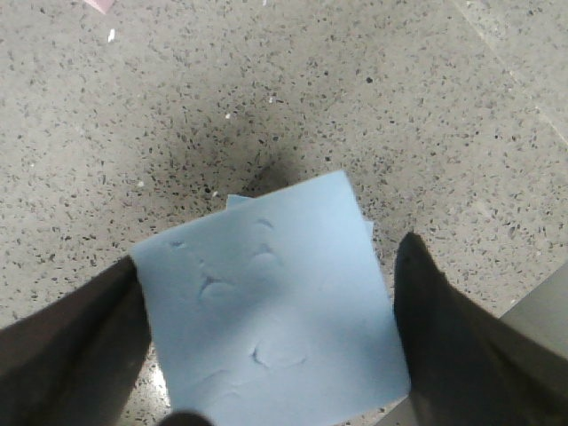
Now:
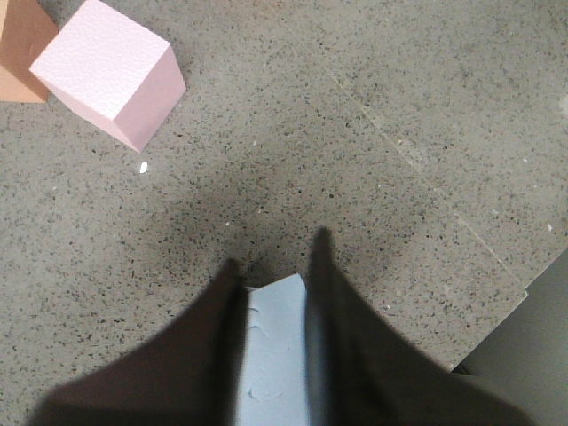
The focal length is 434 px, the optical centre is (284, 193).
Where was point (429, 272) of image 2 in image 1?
[495, 185]
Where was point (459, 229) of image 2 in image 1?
[539, 127]
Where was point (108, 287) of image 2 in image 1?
[72, 195]
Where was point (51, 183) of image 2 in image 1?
out of view
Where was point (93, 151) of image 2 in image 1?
[42, 10]
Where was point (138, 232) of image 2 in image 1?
[109, 125]
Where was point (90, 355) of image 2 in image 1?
[54, 279]
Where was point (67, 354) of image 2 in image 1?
[24, 278]
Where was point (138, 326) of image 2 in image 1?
[114, 245]
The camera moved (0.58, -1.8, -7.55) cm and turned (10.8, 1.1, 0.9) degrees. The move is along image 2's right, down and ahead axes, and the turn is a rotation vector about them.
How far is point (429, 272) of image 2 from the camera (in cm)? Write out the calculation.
Same point in image 1: (495, 185)
Lens distortion: small
Corrected for the turn = (495, 185) rotated by (-10.8, -1.1, -0.9) degrees = (488, 264)
Parallax in x = 488 - 429 = 59 px
Pixels from centre = 488 - 284 = 204 px
Depth = (focal length * move right - pixels from centre * move ahead) / parallax = (434 * 0.58 - 204 * (-7.55)) / 59 = (251.72 - (-1540.2)) / 59 = 1791.92 / 59 = 30.4 cm
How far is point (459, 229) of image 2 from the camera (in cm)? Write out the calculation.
Same point in image 1: (539, 127)
Lens distortion: small
Corrected for the turn = (539, 127) rotated by (-10.8, -1.1, -0.9) degrees = (525, 206)
Parallax in x = 525 - 459 = 66 px
Pixels from centre = 525 - 284 = 241 px
Depth = (focal length * move right - pixels from centre * move ahead) / parallax = (434 * 0.58 - 241 * (-7.55)) / 66 = (251.72 - (-1819.55)) / 66 = 2071.27 / 66 = 31.4 cm
